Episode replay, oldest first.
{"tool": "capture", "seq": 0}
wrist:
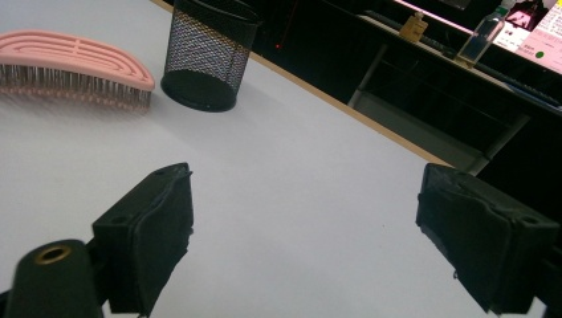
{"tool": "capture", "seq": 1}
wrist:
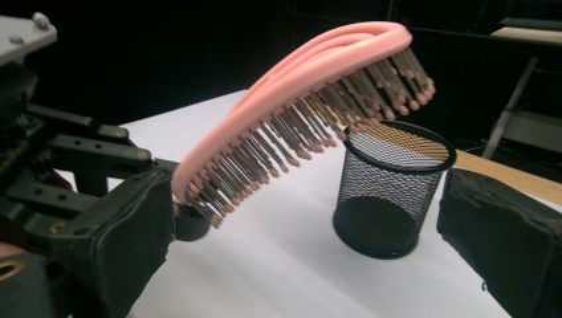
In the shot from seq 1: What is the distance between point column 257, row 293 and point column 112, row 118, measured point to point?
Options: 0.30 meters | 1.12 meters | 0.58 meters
1.12 meters
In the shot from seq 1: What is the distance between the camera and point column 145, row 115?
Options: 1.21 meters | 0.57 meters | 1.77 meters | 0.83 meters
1.21 meters
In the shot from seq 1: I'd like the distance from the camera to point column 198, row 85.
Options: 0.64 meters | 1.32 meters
1.32 meters
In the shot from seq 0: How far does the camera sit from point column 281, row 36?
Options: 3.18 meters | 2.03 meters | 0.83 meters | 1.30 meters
2.03 meters
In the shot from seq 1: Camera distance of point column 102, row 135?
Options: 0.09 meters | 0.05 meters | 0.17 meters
0.17 meters
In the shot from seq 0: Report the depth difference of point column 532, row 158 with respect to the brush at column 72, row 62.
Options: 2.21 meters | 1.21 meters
1.21 meters
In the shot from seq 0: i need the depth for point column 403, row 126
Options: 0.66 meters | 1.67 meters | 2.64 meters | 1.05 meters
1.67 meters
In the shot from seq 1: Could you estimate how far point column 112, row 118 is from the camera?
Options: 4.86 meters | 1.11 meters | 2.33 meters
1.11 meters
